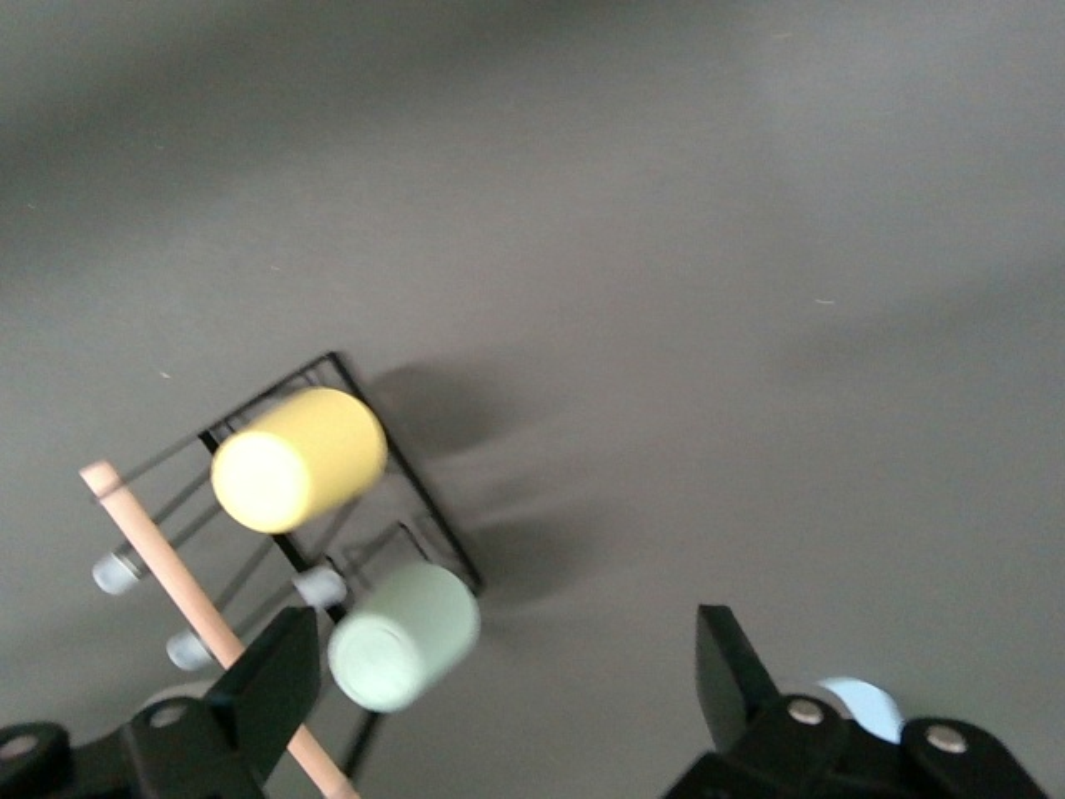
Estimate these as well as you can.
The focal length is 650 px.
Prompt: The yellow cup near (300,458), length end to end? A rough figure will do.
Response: 101 millimeters

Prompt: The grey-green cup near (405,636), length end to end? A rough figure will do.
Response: 97 millimeters

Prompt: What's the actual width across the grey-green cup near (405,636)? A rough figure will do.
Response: 66 millimeters

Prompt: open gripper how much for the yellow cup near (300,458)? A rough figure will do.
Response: 65 millimeters

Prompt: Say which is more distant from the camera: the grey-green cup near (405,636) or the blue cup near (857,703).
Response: the blue cup

